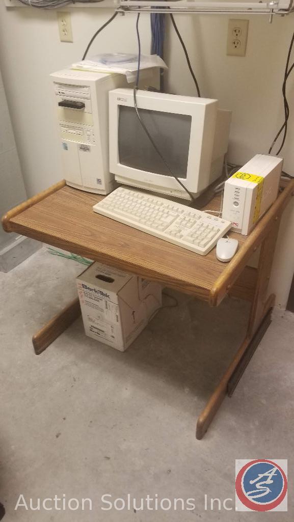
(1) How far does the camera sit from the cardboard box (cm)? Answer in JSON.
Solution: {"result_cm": 237}
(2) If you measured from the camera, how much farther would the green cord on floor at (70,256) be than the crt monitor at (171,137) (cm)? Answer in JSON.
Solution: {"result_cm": 110}
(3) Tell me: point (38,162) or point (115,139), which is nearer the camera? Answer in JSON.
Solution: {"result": "point (115,139)"}
